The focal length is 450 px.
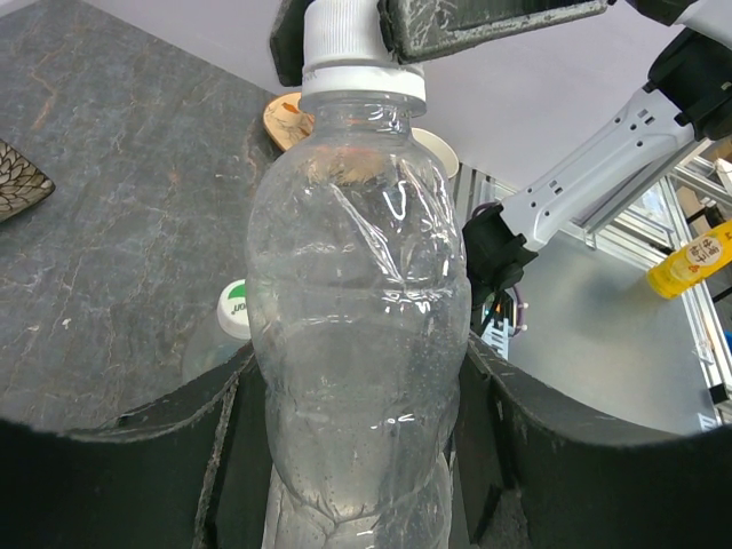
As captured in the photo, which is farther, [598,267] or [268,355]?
[598,267]

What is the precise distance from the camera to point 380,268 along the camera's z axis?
3.58 inches

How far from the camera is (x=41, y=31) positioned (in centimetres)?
64.1

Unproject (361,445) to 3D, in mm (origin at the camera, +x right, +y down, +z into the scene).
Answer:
(-2, 36, 96)

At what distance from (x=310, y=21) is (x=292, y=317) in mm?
67

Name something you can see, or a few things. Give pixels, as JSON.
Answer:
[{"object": "thin colourless clear plastic bottle", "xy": [355, 297]}]

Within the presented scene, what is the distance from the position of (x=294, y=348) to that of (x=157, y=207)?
520 millimetres

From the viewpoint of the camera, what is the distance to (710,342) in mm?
797

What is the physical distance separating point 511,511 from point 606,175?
464mm

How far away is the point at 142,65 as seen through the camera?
26.66 inches

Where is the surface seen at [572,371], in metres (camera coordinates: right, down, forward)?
(0.285, 0.136, 0.636)

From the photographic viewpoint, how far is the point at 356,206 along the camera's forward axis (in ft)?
0.303

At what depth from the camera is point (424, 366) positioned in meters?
0.096

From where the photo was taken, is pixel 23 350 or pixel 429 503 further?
pixel 23 350

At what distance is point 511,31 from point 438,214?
0.058 metres

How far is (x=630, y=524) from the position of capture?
0.161 ft

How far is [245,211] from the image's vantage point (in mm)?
588

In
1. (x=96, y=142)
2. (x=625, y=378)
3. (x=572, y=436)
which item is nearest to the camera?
(x=572, y=436)
